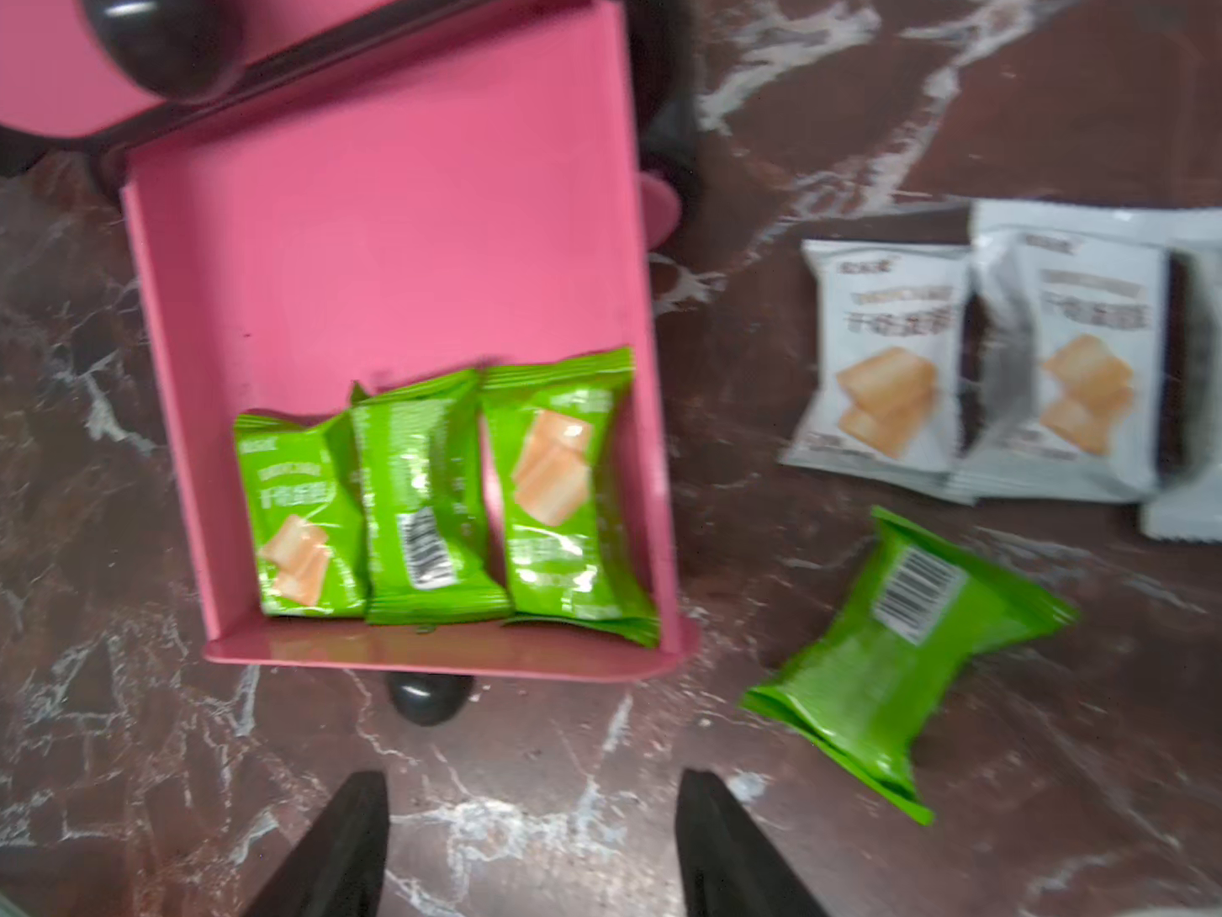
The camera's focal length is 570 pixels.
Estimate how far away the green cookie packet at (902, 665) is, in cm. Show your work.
Real size ≈ 6.6 cm
Edge pixels: (837, 760), (979, 557)
Size in pixels = √((979 − 837)² + (760 − 557)²) = 248 px
Depth = focal length × real size ÷ size in pixels = 570 × 6.6 ÷ 248 = 15.2 cm
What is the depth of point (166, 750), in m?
0.284
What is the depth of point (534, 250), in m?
0.179
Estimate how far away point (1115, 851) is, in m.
0.155
